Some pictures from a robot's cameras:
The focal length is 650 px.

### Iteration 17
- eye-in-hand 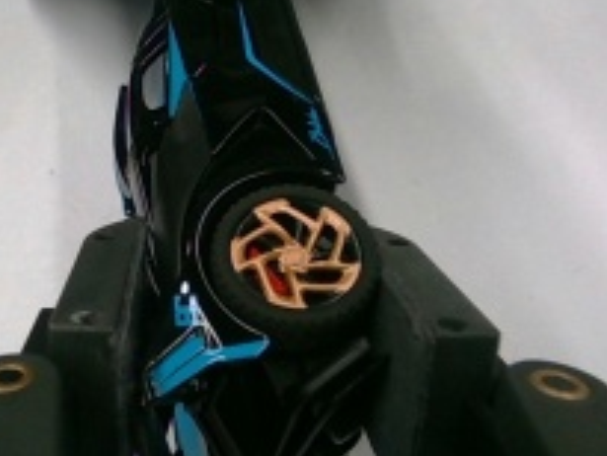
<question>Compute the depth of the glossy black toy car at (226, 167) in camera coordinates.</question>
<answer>95 mm</answer>
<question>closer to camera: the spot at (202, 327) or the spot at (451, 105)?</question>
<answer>the spot at (202, 327)</answer>
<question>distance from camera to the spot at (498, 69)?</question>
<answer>196 mm</answer>
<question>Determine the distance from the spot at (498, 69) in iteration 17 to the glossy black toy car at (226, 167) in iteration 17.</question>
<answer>125 mm</answer>
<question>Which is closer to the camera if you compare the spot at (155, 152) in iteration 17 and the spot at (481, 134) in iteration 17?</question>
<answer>the spot at (155, 152) in iteration 17</answer>

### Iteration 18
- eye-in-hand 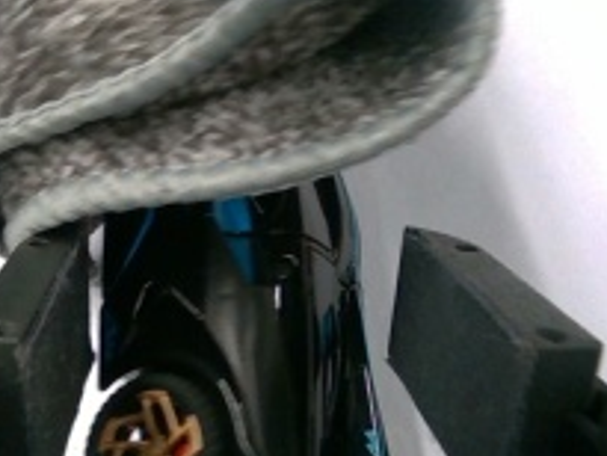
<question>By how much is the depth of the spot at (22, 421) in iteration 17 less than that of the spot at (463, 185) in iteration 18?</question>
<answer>119 mm</answer>
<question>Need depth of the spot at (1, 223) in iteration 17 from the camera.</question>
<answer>163 mm</answer>
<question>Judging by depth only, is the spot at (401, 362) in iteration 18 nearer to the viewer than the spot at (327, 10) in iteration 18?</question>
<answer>no</answer>
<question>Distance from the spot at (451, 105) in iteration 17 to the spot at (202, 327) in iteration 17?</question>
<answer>127 mm</answer>
